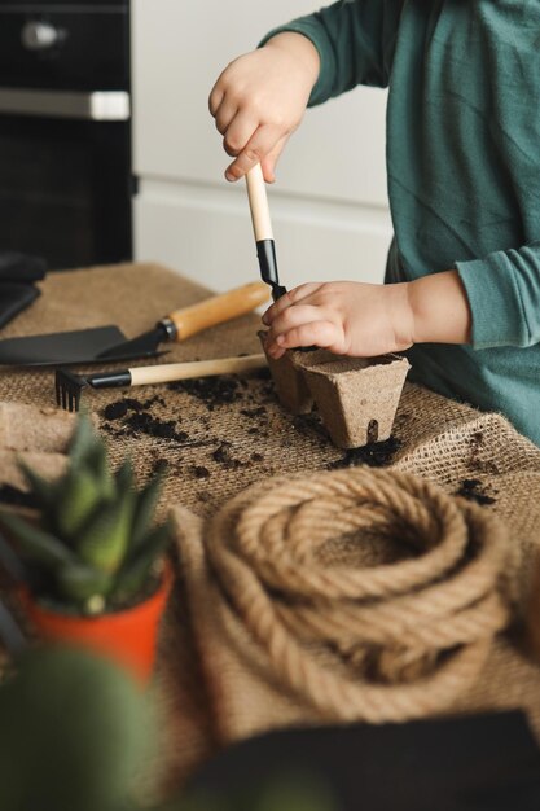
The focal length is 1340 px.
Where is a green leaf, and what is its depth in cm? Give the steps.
Position in the image: (145, 511)
Opposite edges: (131, 553), (159, 470)
Apparent size = √((159 - 131)² + (553 - 470)²) = 88 px
Actual size ≈ 4.4 cm
Distance = focal length × actual size / apparent size = 1340 × 4.4 / 88 = 67.0 cm
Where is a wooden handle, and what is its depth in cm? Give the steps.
Position in the image: (194, 369)
Opposite edges: (131, 377), (266, 360)
Apparent size = √((266 - 131)² + (377 - 360)²) = 136 px
Actual size ≈ 10.5 cm
Distance = focal length × actual size / apparent size = 1340 × 10.5 / 136 = 103.5 cm
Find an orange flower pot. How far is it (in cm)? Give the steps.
Position in the image: (109, 628)
Opposite edges: (31, 623), (157, 632)
Apparent size = √((157 - 31)² + (632 - 623)²) = 126 px
Actual size ≈ 6.0 cm
Distance = focal length × actual size / apparent size = 1340 × 6.0 / 126 = 63.8 cm
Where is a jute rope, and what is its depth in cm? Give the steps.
Position in the image: (356, 603)
Opposite edges: (209, 530), (491, 636)
Apparent size = √((491 - 209)² + (636 - 530)²) = 301 px
Actual size ≈ 15.3 cm
Distance = focal length × actual size / apparent size = 1340 × 15.3 / 301 = 68.1 cm
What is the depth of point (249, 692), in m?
0.65
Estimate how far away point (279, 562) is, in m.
0.69
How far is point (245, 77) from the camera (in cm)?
103.0
